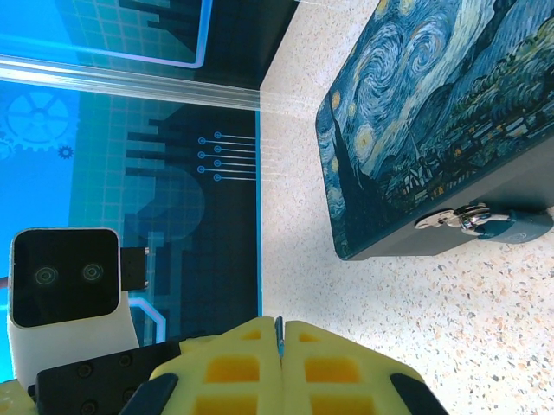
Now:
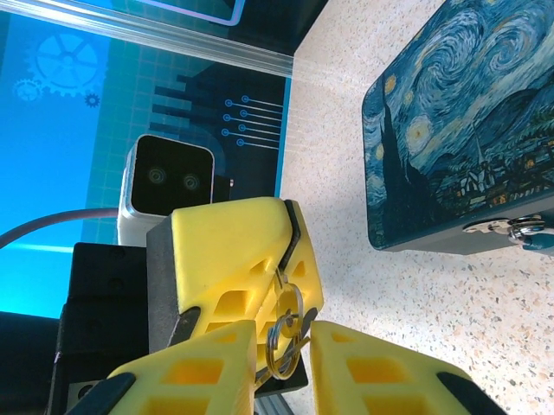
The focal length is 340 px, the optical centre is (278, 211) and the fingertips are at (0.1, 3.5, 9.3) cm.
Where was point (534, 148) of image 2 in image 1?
[458, 137]
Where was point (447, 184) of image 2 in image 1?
[394, 184]
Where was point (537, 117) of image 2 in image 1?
[457, 108]
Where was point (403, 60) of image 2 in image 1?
[344, 76]
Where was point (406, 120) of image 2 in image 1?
[353, 130]
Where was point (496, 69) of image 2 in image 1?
[418, 71]
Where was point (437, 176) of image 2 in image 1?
[385, 178]
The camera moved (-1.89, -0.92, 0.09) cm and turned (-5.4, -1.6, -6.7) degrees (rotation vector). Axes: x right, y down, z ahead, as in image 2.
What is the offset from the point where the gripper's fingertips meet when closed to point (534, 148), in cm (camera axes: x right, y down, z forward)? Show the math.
Match in image 1: (458, 137)
Lens distortion: small
With the camera's turn undone = (458, 137) rotated by (5.4, 1.6, 6.7) degrees = (484, 124)
Disparity in x = 484 - 534 = -50 px
Pixels from centre = 484 - 278 = 206 px
Depth = (focal length · move right - pixels from centre · move ahead) / disparity = (340 · (-1.89) - 206 · 0.09) / (-50) = (-642.6 - 18.54) / (-50) = -661.14 / (-50) = 13.2 cm
Right of the camera ≈ 10.1 cm
Down from the camera ≈ -2.5 cm
From the fingertips = (right, down, depth) - fingertips = (10.1, -2.5, 13.2) - (0.1, 3.5, 9.3) = (10.0, -6.0, 3.9) cm
Between the fingers? no
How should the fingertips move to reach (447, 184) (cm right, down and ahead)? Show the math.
Match in image 1: (394, 184)
Lens distortion: small
With the camera's turn undone = (394, 184) rotated by (5.4, 1.6, 6.7) degrees = (410, 166)
Disparity in x = 410 - 447 = -37 px
Pixels from centre = 410 - 278 = 132 px
Depth = (focal length · move right - pixels from centre · move ahead) / disparity = (340 · (-1.89) - 132 · 0.09) / (-37) = (-642.6 - 11.88) / (-37) = -654.48 / (-37) = 17.7 cm
Right of the camera = (x - centre x) · depth / focal length = (447 - 278) · 17.7 / 340 = 8.8 cm
Down from the camera = (y - centre y) · depth / focal length = (184 - 211) · 17.7 / 340 = -1.4 cm
From the fingertips = (right, down, depth) - fingertips = (8.8, -1.4, 17.7) - (0.1, 3.5, 9.3) = (8.7, -4.9, 8.4) cm
Between the fingers? no
